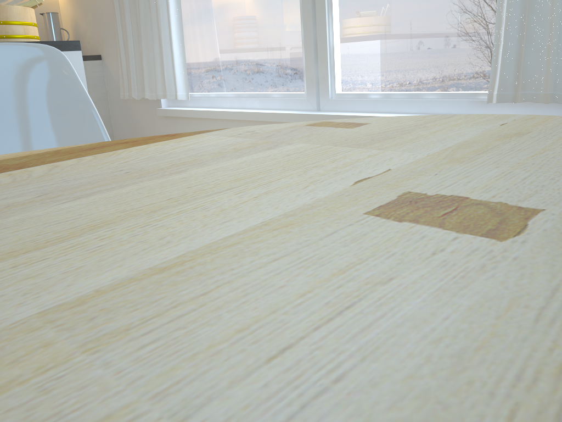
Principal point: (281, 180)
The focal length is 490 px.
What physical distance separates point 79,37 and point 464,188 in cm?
426

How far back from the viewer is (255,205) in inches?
13.9

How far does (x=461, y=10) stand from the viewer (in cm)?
200

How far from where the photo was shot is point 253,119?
9.07ft

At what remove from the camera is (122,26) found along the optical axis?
344 cm

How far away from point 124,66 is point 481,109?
2.53 meters

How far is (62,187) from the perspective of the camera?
45 cm

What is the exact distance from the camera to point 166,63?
10.2ft

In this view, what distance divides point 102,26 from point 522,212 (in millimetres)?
3945

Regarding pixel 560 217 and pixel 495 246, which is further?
pixel 560 217

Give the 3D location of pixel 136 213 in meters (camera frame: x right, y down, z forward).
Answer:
(-0.10, 0.02, 0.35)

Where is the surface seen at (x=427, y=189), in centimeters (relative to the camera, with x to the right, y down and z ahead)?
(11, 1, 36)

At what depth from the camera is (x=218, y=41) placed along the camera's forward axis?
3.03 m

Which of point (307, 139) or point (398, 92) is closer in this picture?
point (307, 139)

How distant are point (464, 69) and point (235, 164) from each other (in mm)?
1804

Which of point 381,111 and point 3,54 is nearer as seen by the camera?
point 3,54

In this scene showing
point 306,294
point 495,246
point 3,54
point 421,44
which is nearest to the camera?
point 306,294

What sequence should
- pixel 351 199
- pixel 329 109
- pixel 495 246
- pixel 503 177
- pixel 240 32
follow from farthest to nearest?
pixel 240 32 > pixel 329 109 > pixel 503 177 > pixel 351 199 > pixel 495 246

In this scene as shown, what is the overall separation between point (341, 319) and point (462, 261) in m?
0.08

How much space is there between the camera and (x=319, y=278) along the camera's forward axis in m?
0.23

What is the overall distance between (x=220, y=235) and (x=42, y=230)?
128 mm

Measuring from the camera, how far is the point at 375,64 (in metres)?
2.32

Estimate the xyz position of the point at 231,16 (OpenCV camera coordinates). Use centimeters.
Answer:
(-29, -98, 290)
